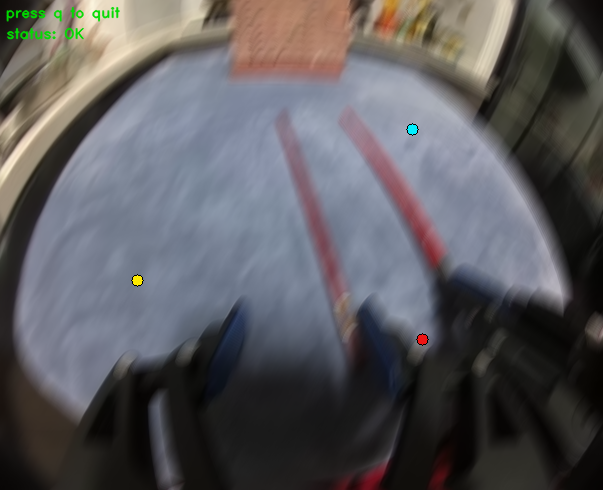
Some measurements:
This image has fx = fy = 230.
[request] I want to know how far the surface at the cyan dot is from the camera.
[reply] Roughly 24.3 cm.
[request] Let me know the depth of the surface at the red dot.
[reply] Roughly 12.2 cm.
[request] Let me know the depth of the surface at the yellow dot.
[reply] Roughly 12.5 cm.
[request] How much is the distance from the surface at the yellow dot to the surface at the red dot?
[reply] Roughly 18.8 cm.
